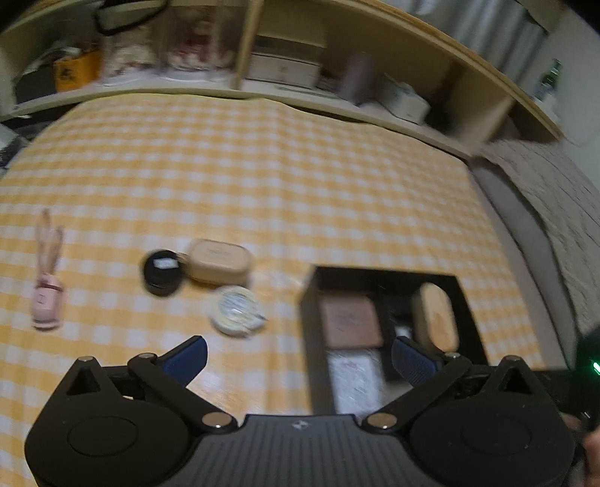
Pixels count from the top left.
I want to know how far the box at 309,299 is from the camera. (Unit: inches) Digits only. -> 10.8
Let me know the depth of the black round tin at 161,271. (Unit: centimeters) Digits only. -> 26.6
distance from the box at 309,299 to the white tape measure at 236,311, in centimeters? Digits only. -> 7.3
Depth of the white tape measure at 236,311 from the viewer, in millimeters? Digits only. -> 272
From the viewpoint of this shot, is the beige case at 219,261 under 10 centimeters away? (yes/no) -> no
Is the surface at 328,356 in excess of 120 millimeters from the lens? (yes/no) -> yes
